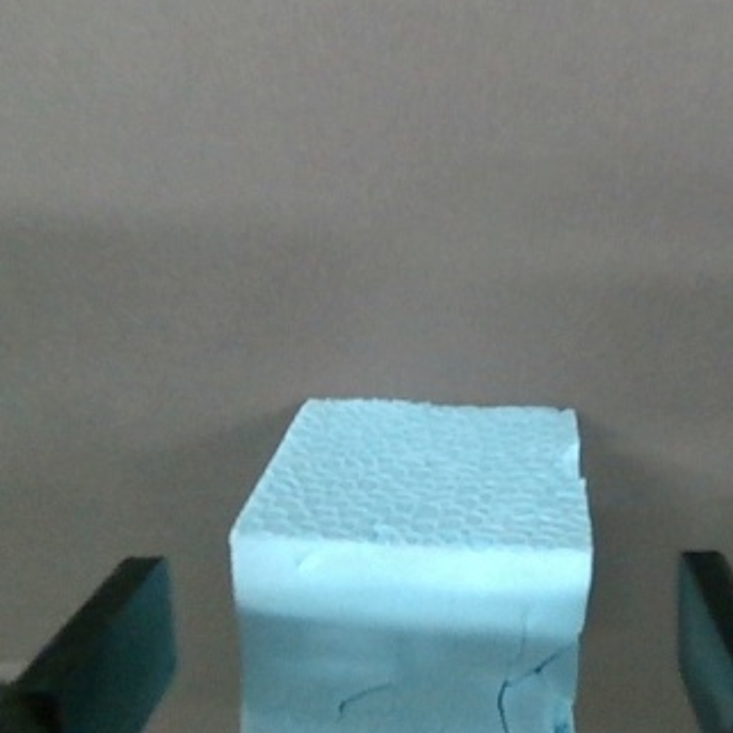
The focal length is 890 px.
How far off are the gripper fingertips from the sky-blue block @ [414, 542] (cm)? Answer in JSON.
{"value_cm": 3.5}
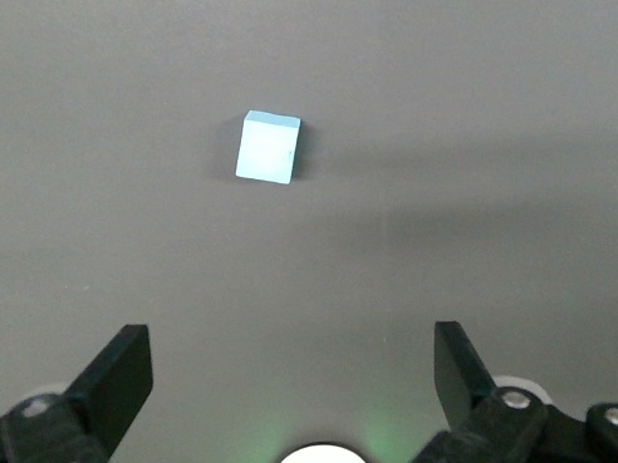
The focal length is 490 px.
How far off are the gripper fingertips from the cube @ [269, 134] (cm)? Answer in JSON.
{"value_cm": 36.2}
